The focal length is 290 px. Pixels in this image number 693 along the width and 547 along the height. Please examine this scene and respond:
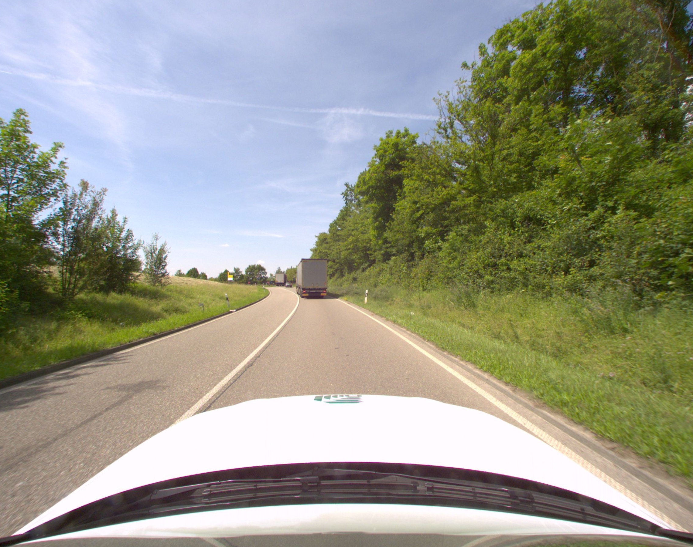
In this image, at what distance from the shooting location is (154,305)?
47.9ft

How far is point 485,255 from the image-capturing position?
37.5 ft

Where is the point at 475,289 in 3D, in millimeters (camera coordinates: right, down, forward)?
(4583, 595, 10706)

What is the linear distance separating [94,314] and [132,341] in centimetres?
498

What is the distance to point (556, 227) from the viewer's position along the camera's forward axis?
839 cm

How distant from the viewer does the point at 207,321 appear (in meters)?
13.0

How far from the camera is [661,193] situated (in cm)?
594

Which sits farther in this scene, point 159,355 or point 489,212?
point 489,212

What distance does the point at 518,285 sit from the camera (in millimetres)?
9631

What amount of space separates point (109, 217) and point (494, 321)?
16237mm

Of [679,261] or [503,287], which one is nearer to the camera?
[679,261]

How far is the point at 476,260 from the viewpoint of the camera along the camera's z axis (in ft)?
40.1

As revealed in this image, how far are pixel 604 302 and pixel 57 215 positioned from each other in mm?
17374

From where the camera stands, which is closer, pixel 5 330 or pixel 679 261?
pixel 679 261

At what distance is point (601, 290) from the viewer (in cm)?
673

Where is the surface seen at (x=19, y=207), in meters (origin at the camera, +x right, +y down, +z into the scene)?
(-12.34, -2.43, 10.66)

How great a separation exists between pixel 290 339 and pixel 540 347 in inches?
229

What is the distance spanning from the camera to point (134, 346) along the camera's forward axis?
7.64 m

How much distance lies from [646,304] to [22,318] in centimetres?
1580

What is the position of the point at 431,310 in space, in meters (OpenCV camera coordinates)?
(3.55, 1.53, 12.44)

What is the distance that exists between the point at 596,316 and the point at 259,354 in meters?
6.47

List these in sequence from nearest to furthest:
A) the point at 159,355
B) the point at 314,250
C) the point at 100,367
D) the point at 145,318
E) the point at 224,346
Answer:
the point at 100,367
the point at 159,355
the point at 224,346
the point at 145,318
the point at 314,250

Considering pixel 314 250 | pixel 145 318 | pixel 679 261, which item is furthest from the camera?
pixel 314 250
